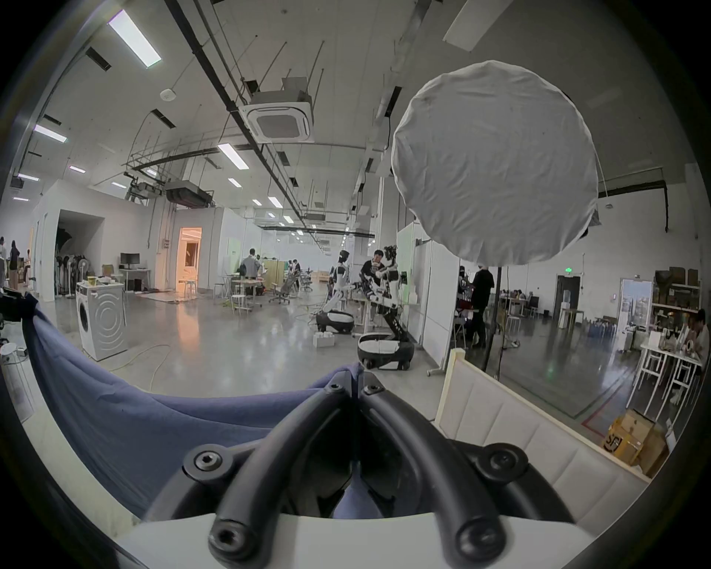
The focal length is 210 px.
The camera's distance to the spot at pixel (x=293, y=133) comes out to 265 cm.
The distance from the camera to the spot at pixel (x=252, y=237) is 681 cm.
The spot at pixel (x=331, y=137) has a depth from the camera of 494 cm.
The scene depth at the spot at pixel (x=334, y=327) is 371 cm.
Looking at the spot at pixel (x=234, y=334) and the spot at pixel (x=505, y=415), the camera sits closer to the spot at pixel (x=505, y=415).
